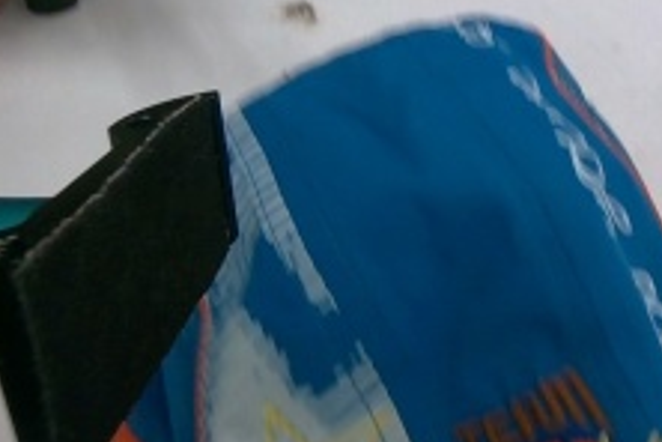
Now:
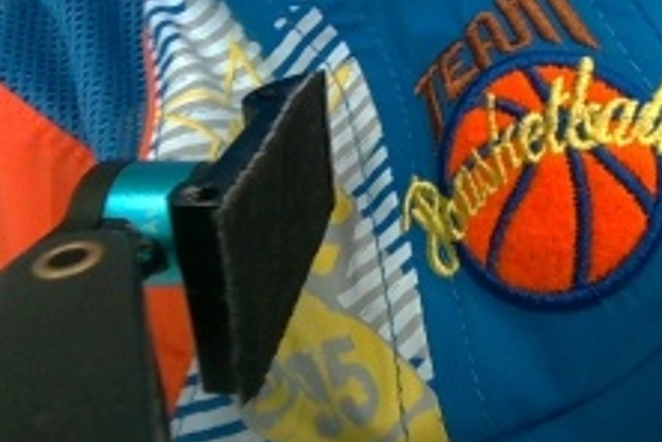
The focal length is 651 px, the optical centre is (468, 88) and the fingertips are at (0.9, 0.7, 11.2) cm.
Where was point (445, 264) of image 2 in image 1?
out of view
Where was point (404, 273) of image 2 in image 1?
out of view
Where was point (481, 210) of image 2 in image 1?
out of view
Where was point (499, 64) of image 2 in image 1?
[537, 431]
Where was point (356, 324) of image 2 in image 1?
out of view
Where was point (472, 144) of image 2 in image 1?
out of view
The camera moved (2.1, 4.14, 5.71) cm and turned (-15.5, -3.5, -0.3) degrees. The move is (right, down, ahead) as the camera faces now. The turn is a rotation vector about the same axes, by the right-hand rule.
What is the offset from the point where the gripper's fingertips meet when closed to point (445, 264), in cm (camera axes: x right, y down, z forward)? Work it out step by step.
In image 1: out of view, so can't triangulate
Depth by eye ≈ 12.0 cm
Right of the camera = (x - centre x) * depth / focal length = (445 - 468) * 12.0 / 651 = -0.4 cm
Down from the camera = (y - centre y) * depth / focal length = (264 - 88) * 12.0 / 651 = 3.2 cm
Offset = (right, down, depth) - fingertips = (-0.4, 3.2, 12.0) - (0.9, 0.7, 11.2) = (-1.3, 2.5, 0.8) cm
Would the fingertips close on that exact spot? no
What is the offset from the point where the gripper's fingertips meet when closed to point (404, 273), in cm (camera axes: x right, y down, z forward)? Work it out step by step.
In image 1: out of view, so can't triangulate
Depth by eye ≈ 11.2 cm
Right of the camera = (x - centre x) * depth / focal length = (404 - 468) * 11.2 / 651 = -1.1 cm
Down from the camera = (y - centre y) * depth / focal length = (273 - 88) * 11.2 / 651 = 3.2 cm
Offset = (right, down, depth) - fingertips = (-1.1, 3.2, 11.2) - (0.9, 0.7, 11.2) = (-2.0, 2.5, 0.0) cm
Would the fingertips close on that exact spot? no
